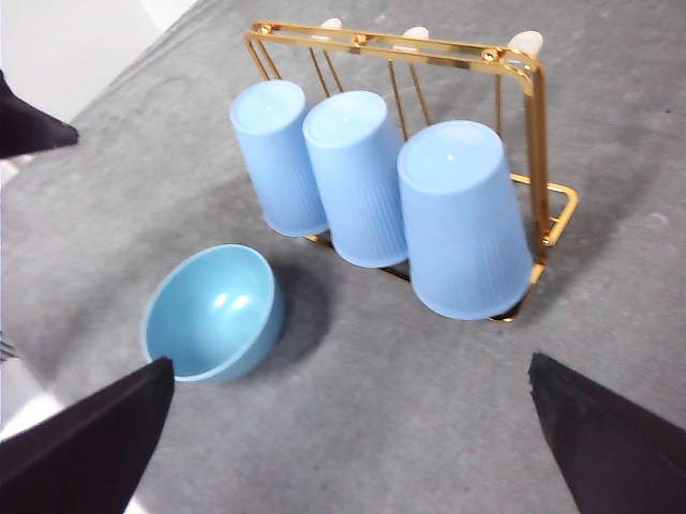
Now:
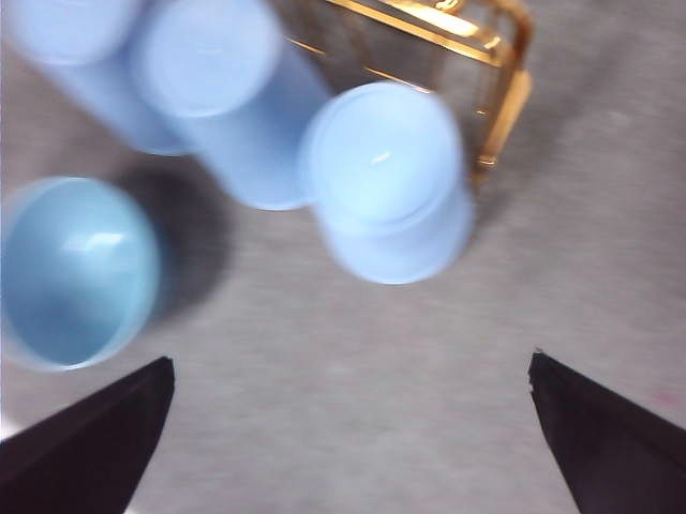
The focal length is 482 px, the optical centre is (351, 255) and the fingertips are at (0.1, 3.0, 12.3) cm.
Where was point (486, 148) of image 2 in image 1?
[543, 226]
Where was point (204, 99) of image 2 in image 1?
[334, 138]
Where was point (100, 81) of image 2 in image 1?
[272, 150]
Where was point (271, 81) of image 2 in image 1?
[377, 133]
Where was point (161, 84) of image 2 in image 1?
[311, 131]
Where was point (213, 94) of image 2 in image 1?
[341, 136]
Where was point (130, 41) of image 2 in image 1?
[297, 123]
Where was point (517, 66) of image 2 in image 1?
[542, 103]
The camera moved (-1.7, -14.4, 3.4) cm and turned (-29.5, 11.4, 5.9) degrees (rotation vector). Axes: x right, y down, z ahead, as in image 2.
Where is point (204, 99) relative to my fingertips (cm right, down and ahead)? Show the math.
Same point in image 1: (334, 138)
Lens distortion: small
Without the rotation = (334, 138) rotated by (29.5, -11.4, -5.9) degrees = (178, -199)
Shift in y = -199 - 99 = -298 px
Pixels from centre = -199 - 255 = -454 px
Depth = (focal length × move down - pixels from centre × move ahead) / shift = (482 × (-14.4) - (-454) × 3.4) / (-298) = (-6940.8 - (-1543.6)) / (-298) = -5397.2 / (-298) = 18.1 cm
Right of the camera = (x - centre x) × depth / focal length = (204 - 351) × 18.1 / 482 = -5.5 cm
Down from the camera = (y - centre y) × depth / focal length = (99 - 255) × 18.1 / 482 = -5.9 cm
From the fingertips = (right, down, depth) - fingertips = (-5.5, -5.9, 18.1) - (0.1, 3.0, 12.3) = (-5.6, -8.9, 5.8) cm
Between the fingers? no
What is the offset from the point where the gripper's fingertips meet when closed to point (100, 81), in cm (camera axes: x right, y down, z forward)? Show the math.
Same point in image 1: (272, 150)
Lens distortion: small
Without the rotation = (272, 150) rotated by (29.5, -11.4, -5.9) degrees = (92, -177)
Shift in y = -177 - 81 = -258 px
Pixels from centre = -177 - 255 = -432 px
Depth = (focal length × move down - pixels from centre × move ahead) / shift = (482 × (-14.4) - (-432) × 3.4) / (-258) = (-6940.8 - (-1468.8)) / (-258) = -5472 / (-258) = 21.2 cm
Right of the camera = (x - centre x) × depth / focal length = (100 - 351) × 21.2 / 482 = -11.0 cm
Down from the camera = (y - centre y) × depth / focal length = (81 - 255) × 21.2 / 482 = -7.7 cm
From the fingertips = (right, down, depth) - fingertips = (-11.0, -7.7, 21.2) - (0.1, 3.0, 12.3) = (-11.1, -10.7, 8.9) cm
Between the fingers? no
